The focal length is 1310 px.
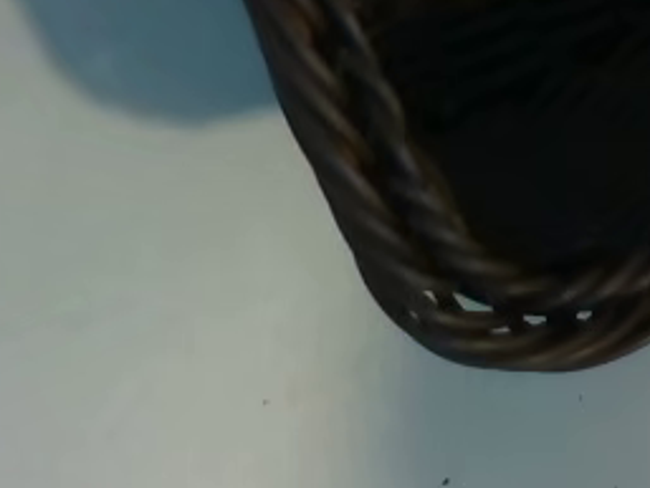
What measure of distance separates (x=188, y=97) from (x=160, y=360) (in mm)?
75

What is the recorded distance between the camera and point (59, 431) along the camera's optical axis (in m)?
0.364

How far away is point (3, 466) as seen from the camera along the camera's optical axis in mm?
362

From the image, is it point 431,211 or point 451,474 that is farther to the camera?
point 451,474

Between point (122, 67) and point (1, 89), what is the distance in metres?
0.032

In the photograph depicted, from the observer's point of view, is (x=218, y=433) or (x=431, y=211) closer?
(x=431, y=211)

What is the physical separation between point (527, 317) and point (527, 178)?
0.182ft

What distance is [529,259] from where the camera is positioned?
0.259m

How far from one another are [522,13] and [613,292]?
117 millimetres

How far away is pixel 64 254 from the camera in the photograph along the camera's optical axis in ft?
1.157

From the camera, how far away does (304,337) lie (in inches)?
15.02

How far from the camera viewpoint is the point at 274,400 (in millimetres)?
383

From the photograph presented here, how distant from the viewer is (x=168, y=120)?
35.3 centimetres

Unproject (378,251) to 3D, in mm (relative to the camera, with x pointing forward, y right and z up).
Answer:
(250, 10, -1)

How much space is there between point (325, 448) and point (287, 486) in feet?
0.052

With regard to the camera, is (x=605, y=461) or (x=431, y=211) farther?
(x=605, y=461)

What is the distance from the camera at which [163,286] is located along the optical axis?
0.364 meters

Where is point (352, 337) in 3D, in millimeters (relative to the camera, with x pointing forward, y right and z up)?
(387, 8, -28)

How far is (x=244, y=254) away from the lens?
0.369 m

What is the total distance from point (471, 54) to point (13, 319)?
0.141m

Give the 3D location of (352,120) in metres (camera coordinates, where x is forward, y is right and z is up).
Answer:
(0.244, 0.005, 0.023)
